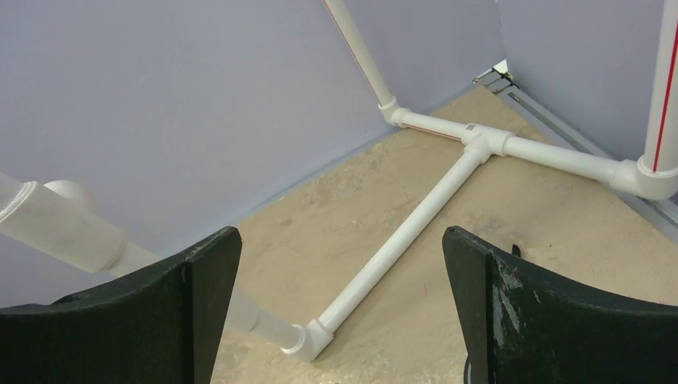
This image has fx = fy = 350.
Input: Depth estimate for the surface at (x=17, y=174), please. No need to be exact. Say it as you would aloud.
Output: Fifty-seven centimetres.
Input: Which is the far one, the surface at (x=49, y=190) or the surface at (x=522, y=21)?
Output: The surface at (x=522, y=21).
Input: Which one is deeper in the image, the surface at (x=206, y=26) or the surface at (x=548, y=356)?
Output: The surface at (x=206, y=26).
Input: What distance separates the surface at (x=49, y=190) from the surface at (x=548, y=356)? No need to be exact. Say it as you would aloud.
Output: Twenty-six centimetres.
